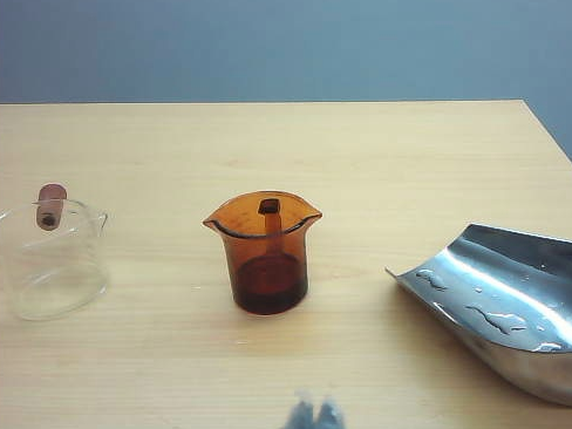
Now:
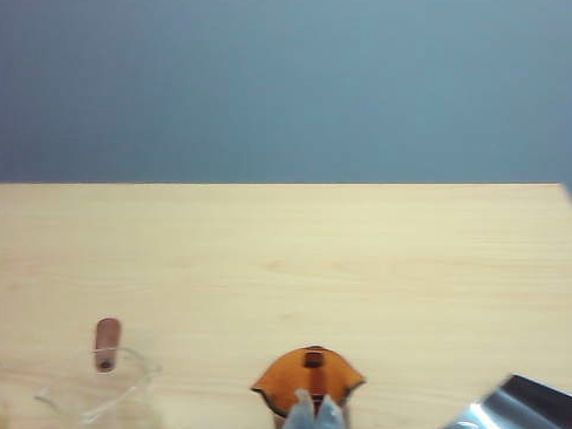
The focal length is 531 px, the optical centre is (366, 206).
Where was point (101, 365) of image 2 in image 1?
[44, 220]
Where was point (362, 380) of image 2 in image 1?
[318, 214]
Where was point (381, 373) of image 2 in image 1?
[341, 238]
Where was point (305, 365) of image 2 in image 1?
[260, 211]
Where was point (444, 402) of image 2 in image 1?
[404, 257]
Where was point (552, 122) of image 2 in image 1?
[515, 89]
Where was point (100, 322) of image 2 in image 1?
[44, 187]
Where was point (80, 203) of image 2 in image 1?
[27, 118]
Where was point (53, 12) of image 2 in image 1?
out of view
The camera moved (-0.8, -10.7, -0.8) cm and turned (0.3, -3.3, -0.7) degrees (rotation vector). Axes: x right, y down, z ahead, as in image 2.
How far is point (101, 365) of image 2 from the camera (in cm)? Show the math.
In image 1: (44, 220)
Lens distortion: small
With the camera's turn undone = (44, 220) rotated by (-0.3, 3.3, 0.7) degrees = (84, 219)
Parallax in y = 219 - 365 = -146 px
Pixels from centre = 219 - 206 = 13 px
Depth = (focal length × move down - pixels from centre × move ahead) / parallax = (531 × (-10.7) - 13 × (-0.8)) / (-146) = (-5681.7 - (-10.4)) / (-146) = -5671.3 / (-146) = 38.8 cm
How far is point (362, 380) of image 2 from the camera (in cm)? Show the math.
In image 1: (318, 214)
Lens distortion: small
With the camera's turn undone = (318, 214) rotated by (-0.3, 3.3, 0.7) degrees = (349, 216)
Parallax in y = 216 - 380 = -164 px
Pixels from centre = 216 - 206 = 10 px
Depth = (focal length × move down - pixels from centre × move ahead) / parallax = (531 × (-10.7) - 10 × (-0.8)) / (-164) = (-5681.7 - (-8)) / (-164) = -5673.7 / (-164) = 34.6 cm
